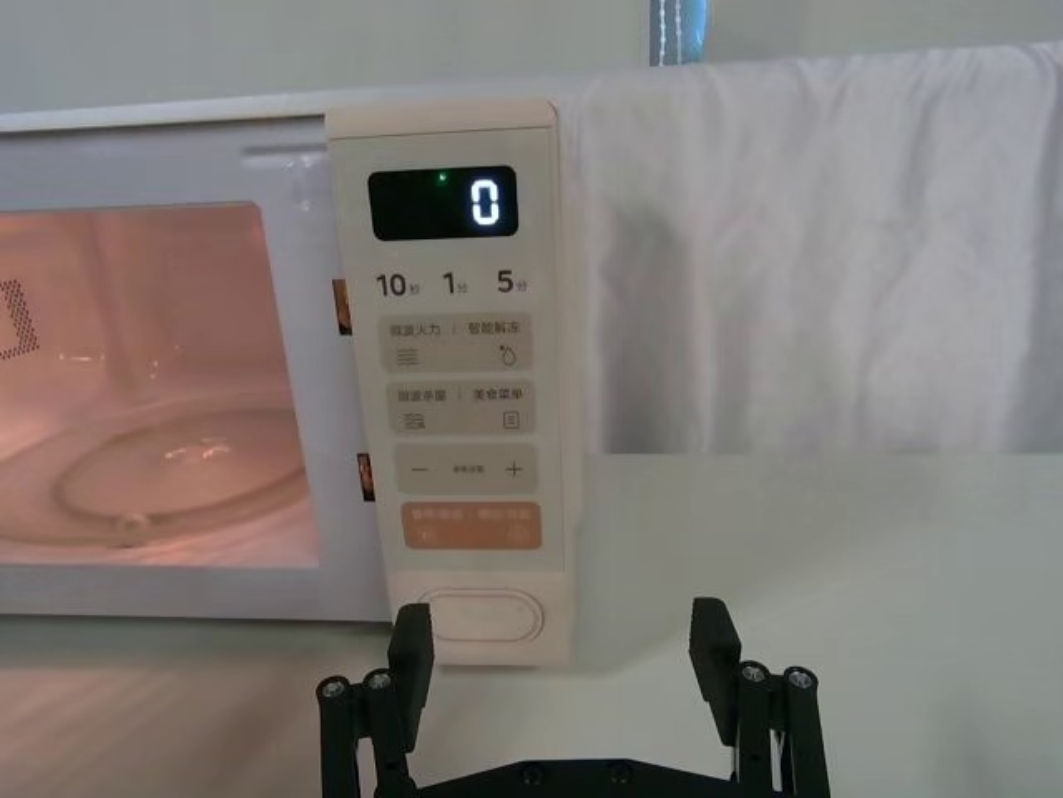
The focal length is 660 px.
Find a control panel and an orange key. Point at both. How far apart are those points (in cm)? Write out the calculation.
Control panel: pixel (452, 416), depth ≈ 25.9 cm
Orange key: pixel (474, 524), depth ≈ 27.5 cm
Difference across the image ≈ 4.6 cm
Depth difference = 27.5 − 25.9 = 1.6 cm
Total distance = √(difference across the image² + depth difference²) = √(4.6² + 1.6²) = 4.9 cm
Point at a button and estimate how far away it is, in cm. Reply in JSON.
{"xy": [480, 615], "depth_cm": 29.2}
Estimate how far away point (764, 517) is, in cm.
43.7
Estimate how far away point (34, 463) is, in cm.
45.0
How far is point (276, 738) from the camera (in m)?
0.282
